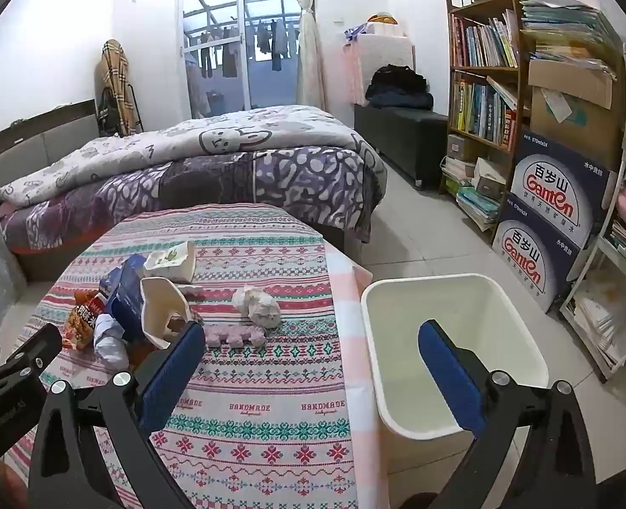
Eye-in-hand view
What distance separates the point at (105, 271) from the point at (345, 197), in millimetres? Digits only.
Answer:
549
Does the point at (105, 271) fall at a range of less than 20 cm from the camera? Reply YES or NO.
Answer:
NO
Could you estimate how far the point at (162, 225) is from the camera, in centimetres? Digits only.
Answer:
52.2
